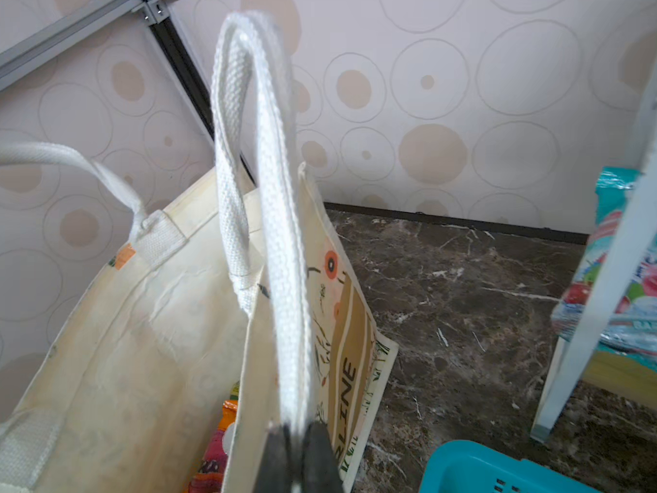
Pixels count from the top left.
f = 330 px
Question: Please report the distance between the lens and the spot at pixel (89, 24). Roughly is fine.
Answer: I'd say 46cm.

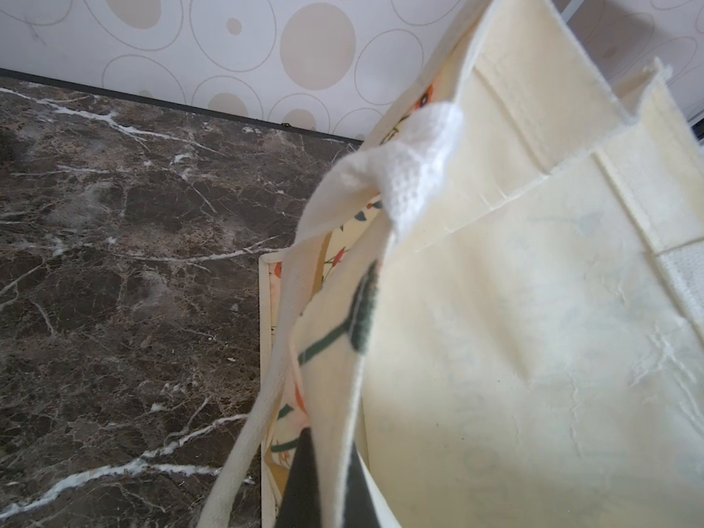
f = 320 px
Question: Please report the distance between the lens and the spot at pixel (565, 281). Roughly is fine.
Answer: I'd say 21cm.

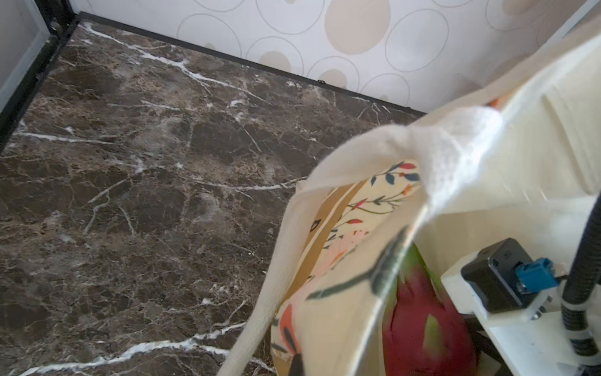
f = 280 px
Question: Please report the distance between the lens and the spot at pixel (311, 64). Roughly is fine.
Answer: I'd say 53cm.

